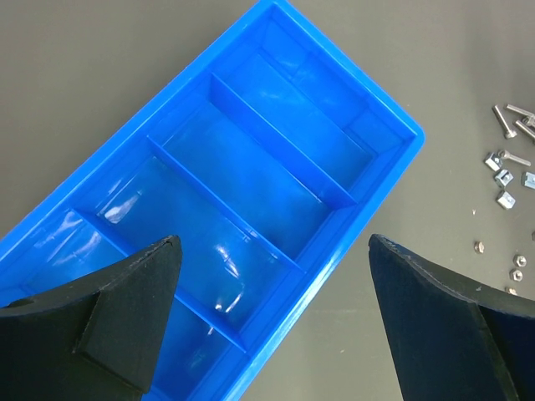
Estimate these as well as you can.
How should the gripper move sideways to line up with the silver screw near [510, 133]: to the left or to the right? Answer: Right.
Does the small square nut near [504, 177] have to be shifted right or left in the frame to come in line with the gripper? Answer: Left.
